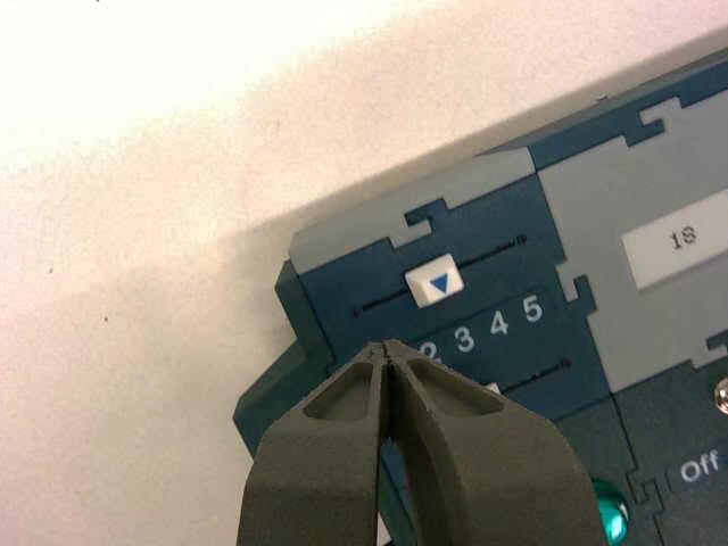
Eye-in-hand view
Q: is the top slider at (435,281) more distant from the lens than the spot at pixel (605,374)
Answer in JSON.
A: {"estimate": false}
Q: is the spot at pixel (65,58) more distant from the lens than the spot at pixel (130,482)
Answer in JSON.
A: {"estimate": false}
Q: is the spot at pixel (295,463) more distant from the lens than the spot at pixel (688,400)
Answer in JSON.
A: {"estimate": false}
